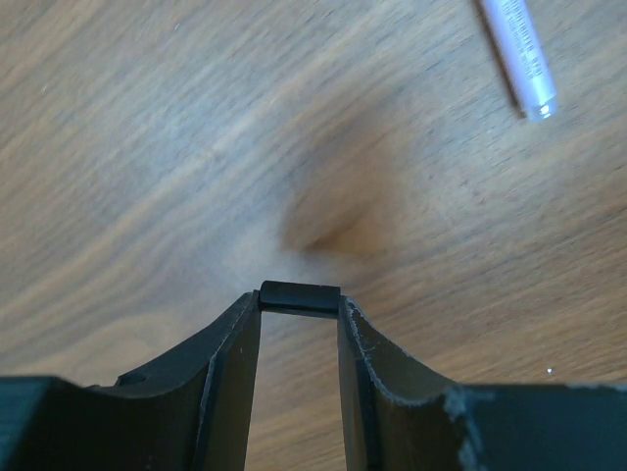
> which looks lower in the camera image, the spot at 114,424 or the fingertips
the spot at 114,424
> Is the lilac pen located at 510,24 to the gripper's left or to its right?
right
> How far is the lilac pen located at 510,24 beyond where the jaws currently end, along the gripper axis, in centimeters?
5.2 centimeters
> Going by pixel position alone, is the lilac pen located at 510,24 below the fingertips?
no
